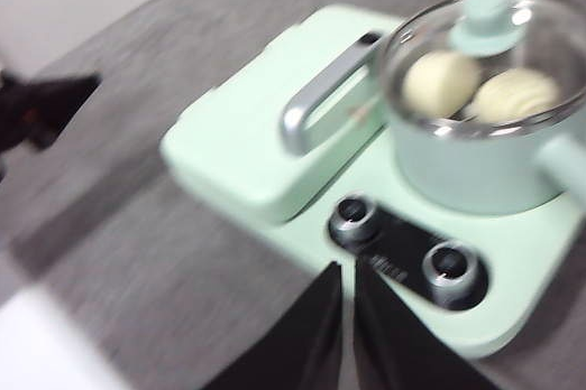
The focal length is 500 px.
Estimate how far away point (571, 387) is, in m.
0.334
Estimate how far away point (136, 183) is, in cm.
56.9
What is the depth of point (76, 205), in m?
0.564
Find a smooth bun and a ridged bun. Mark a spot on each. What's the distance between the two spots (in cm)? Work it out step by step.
Smooth bun: at (440, 82), depth ≈ 38.7 cm
Ridged bun: at (516, 94), depth ≈ 36.1 cm
Gap across the image ≈ 5.1 cm
Depth gap = 38.7 - 36.1 = 2.6 cm
Straight-line distance = sqrt(gap across the image^2 + depth gap^2) = sqrt(5.1^2 + 2.6^2) = 5.7 cm
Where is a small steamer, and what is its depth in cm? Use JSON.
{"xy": [490, 152], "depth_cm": 32.7}
